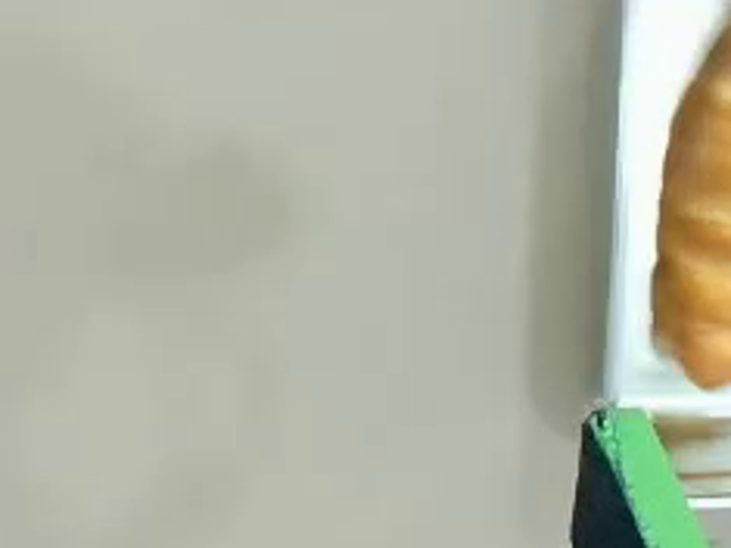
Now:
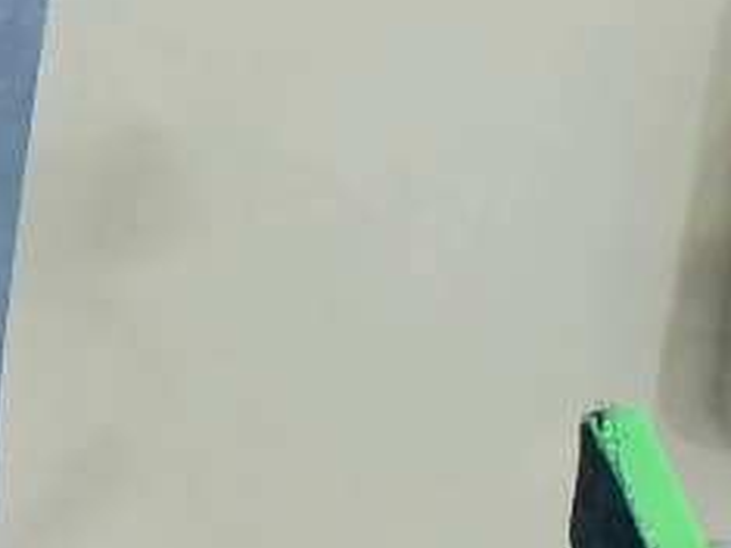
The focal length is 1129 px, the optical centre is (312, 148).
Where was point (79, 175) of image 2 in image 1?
out of view
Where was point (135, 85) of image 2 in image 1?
out of view
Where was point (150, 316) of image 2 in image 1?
out of view
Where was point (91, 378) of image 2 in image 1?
out of view
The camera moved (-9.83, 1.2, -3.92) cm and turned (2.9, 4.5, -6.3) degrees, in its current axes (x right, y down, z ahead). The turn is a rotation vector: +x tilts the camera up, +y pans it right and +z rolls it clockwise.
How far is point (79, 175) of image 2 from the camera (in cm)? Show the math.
Match in image 1: out of view, so can't triangulate
Depth ≈ 37.5 cm
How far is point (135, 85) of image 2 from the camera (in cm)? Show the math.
Match in image 1: out of view, so can't triangulate
Depth ≈ 37.4 cm
